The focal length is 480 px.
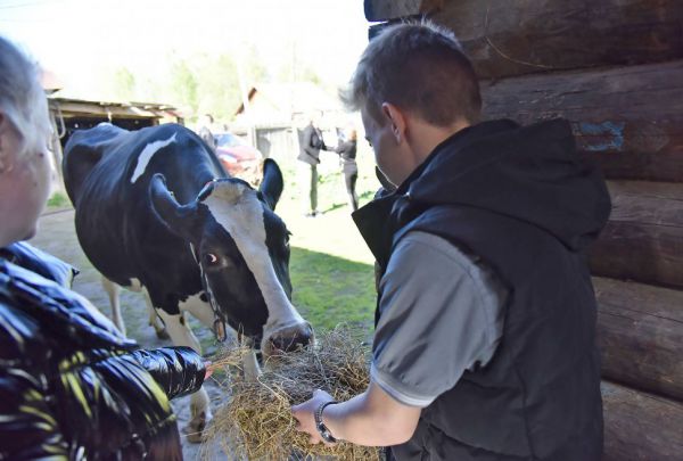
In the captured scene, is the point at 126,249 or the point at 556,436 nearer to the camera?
the point at 556,436

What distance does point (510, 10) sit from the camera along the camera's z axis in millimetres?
1983

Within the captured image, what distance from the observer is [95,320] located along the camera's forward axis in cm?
101

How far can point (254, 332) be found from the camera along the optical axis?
2727 millimetres

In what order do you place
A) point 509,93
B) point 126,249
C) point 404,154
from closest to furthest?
point 404,154 → point 509,93 → point 126,249

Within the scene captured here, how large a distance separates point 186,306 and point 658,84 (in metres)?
3.22

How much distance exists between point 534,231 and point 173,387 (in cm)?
117

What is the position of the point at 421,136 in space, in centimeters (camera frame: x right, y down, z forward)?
(20, -23, 119)

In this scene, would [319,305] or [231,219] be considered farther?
[319,305]

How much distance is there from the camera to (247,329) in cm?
274

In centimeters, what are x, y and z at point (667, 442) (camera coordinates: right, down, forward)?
(117, 76, 172)

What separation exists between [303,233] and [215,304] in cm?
644

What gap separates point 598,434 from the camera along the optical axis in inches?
47.3

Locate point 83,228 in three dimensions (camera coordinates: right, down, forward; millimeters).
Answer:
(-2550, -23, 4758)

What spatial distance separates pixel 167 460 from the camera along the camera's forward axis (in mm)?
1097

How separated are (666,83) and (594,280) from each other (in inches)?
31.4

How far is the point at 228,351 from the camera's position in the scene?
2.12 meters

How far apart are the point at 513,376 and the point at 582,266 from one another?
1.10ft

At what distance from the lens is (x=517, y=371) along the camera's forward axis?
1010mm

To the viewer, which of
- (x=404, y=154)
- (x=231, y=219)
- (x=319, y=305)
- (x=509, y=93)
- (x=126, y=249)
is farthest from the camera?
(x=319, y=305)

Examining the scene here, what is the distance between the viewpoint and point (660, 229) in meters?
1.73

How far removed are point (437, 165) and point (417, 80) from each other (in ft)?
0.82

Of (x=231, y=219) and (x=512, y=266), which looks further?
(x=231, y=219)
